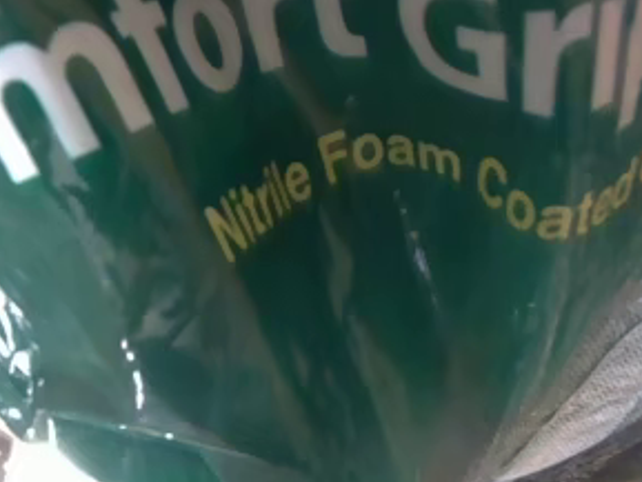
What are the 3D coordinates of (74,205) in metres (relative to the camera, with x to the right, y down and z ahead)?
(-0.024, -0.003, 0.070)

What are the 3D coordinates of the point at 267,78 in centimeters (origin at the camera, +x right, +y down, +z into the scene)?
(-0.5, -1.5, 7.0)

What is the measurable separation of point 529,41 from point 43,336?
0.06 metres

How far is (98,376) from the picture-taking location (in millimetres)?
77

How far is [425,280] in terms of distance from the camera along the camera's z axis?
0.08 meters

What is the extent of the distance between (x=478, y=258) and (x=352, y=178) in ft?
0.06

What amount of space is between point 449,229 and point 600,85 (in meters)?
0.02

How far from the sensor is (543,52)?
68 mm

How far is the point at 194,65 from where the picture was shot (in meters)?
0.07

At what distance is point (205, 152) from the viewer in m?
0.07

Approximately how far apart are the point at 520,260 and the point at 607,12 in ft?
0.09

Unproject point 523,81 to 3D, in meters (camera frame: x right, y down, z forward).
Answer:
(0.019, -0.015, 0.069)

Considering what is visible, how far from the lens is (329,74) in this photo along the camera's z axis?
71 millimetres

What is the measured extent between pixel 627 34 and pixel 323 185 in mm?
32

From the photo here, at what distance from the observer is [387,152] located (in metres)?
0.07

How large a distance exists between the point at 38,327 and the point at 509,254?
51 millimetres

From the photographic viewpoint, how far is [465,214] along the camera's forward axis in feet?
0.25

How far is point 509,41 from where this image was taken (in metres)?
0.07
